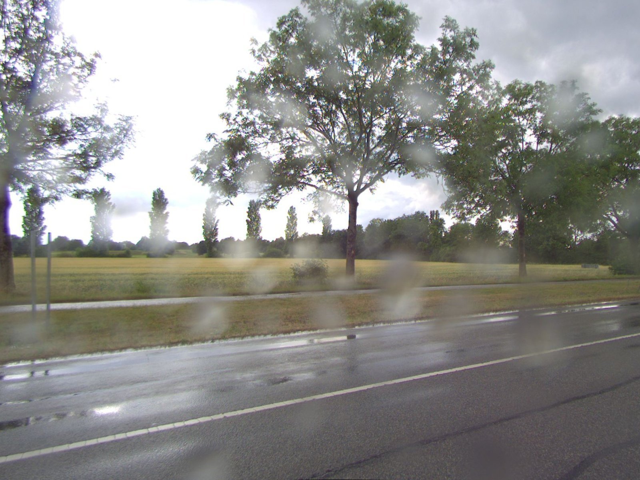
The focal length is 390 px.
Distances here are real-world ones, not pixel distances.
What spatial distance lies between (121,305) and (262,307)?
378cm

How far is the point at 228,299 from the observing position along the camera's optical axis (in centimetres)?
1214

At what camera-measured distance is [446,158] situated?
14.8m

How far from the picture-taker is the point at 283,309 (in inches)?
423

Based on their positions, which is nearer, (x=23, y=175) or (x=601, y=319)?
(x=601, y=319)

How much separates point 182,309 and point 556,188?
1955cm

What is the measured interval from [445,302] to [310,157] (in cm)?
854

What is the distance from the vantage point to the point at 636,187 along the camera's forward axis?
30120 mm

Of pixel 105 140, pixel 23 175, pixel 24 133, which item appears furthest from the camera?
pixel 105 140

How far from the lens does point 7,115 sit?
11275 millimetres

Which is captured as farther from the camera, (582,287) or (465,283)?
(465,283)

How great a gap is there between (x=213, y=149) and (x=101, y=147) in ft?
13.0

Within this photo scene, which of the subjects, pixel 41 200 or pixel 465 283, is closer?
pixel 41 200

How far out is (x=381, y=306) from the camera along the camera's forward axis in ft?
37.4

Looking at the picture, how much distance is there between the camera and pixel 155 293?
14697mm

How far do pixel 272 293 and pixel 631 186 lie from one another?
27649mm

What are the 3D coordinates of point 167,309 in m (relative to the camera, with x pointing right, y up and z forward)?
(-3.97, -1.75, 10.52)

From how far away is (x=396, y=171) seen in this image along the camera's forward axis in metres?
22.7

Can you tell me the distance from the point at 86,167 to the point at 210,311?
924cm

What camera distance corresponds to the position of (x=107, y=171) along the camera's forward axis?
16728 millimetres

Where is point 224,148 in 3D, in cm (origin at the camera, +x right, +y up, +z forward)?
(-350, 322, 1471)

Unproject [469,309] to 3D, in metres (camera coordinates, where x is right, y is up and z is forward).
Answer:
(3.89, -1.75, 10.06)

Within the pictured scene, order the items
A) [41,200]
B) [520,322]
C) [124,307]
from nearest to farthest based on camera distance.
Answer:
1. [520,322]
2. [124,307]
3. [41,200]
